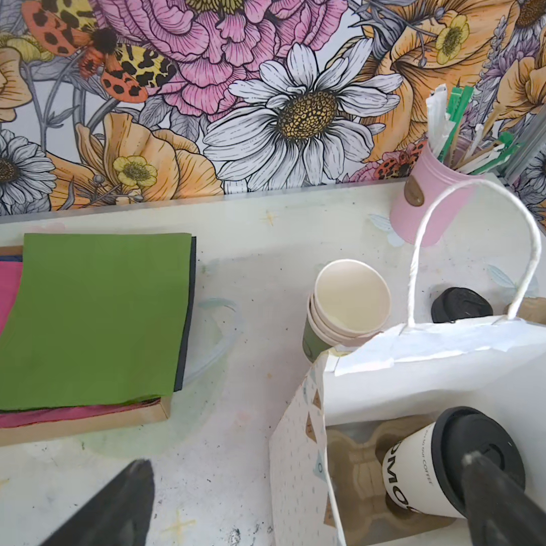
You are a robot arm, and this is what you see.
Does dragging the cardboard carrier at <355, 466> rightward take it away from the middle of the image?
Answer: yes
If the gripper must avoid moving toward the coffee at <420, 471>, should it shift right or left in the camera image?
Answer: left
